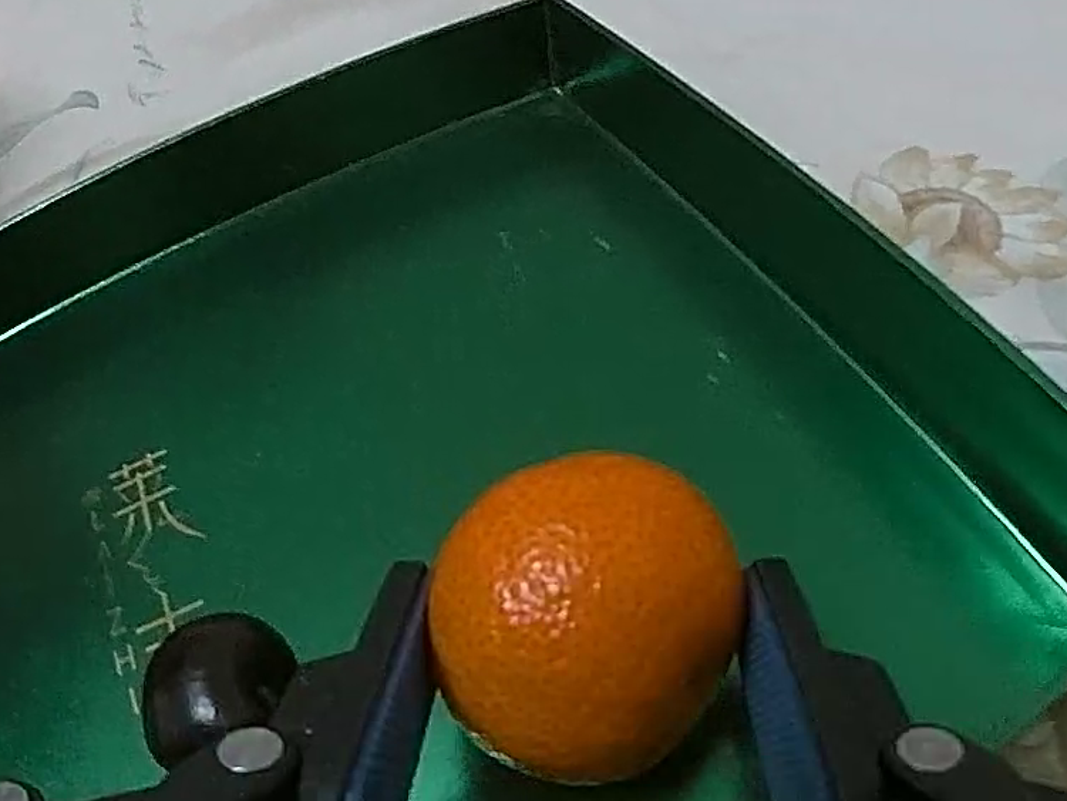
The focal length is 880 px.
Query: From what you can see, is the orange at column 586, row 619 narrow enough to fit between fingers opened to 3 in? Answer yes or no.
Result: Yes
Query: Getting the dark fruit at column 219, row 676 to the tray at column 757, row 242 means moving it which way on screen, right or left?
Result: right
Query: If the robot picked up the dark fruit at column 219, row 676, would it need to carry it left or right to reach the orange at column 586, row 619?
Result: right
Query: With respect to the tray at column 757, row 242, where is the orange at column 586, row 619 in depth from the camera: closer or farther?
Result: closer
